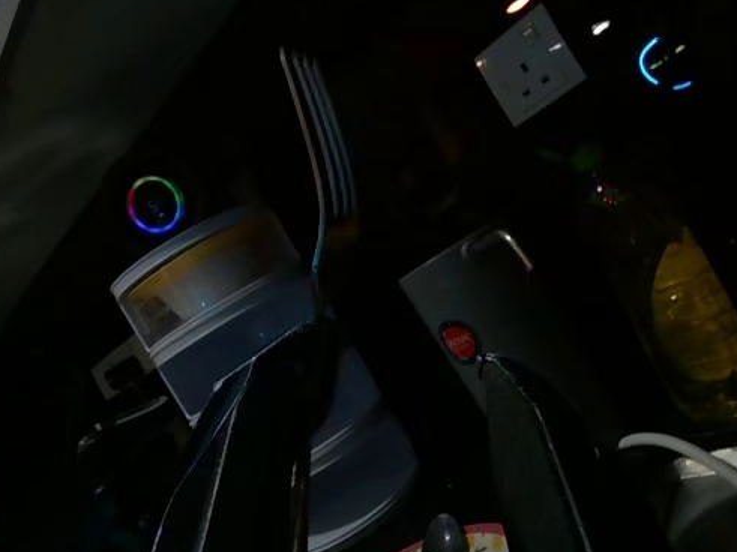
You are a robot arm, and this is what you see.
[INFO] the wall socket at x=532, y=63 distance from lens: 58.6 cm
[INFO] the spot at x=542, y=96 z-depth: 59.0 cm
[INFO] the spot at x=499, y=323 camera depth: 55.3 cm
[INFO] the spot at x=725, y=369 depth value: 51.4 cm
[INFO] which farther the spot at x=54, y=72 vs the spot at x=161, y=291: The spot at x=161, y=291
[INFO] the spot at x=23, y=35 distance from viewpoint: 49.7 cm
[INFO] the spot at x=360, y=428 camera depth: 70.8 cm
